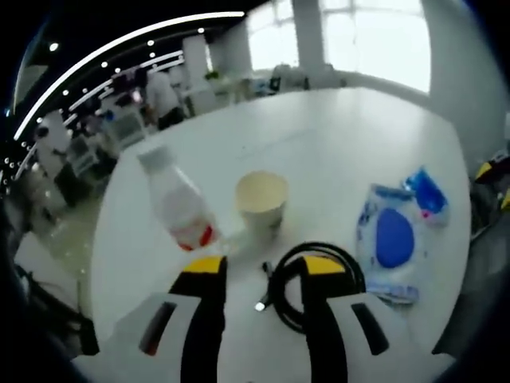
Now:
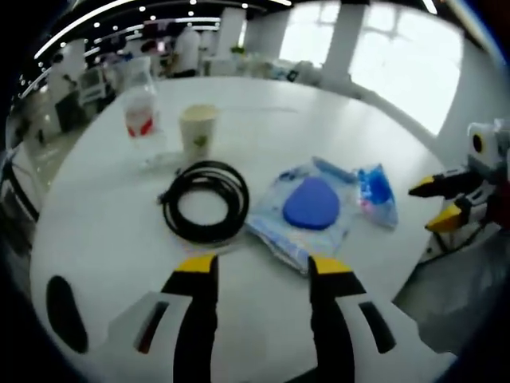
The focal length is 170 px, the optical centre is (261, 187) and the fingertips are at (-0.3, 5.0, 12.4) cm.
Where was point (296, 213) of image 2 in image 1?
[387, 255]
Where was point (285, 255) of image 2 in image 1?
[400, 298]
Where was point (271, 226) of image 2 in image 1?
[379, 280]
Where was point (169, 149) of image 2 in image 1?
[226, 234]
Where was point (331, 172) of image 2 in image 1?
[391, 195]
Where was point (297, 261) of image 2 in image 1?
[408, 297]
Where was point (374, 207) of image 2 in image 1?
[435, 216]
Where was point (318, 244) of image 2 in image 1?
[413, 275]
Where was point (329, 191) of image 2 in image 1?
[400, 217]
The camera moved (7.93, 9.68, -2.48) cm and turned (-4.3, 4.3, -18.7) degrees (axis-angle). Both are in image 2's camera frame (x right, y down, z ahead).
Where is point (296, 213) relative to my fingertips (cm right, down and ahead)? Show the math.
In image 1: (387, 255)
Lens distortion: too large to triangulate
Estimated depth ≈ 21.0 cm
Right of the camera = (x - centre x) × depth / focal length = (296 - 261) × 21.0 / 170 = 4.3 cm
Down from the camera = (y - centre y) × depth / focal length = (213 - 187) × 21.0 / 170 = 3.2 cm
Offset = (right, down, depth) - fingertips = (4.3, 3.2, 21.0) - (-0.3, 5.0, 12.4) = (4.6, -1.8, 8.6) cm
Between the fingers? no
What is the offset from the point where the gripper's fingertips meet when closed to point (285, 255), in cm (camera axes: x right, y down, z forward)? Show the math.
In image 1: (400, 298)
Lens distortion: too large to triangulate
Estimated depth ≈ 16.2 cm
Right of the camera ≈ 2.5 cm
Down from the camera ≈ 7.0 cm
Offset = (right, down, depth) - fingertips = (2.5, 7.0, 16.2) - (-0.3, 5.0, 12.4) = (2.8, 2.0, 3.8) cm
Between the fingers? no
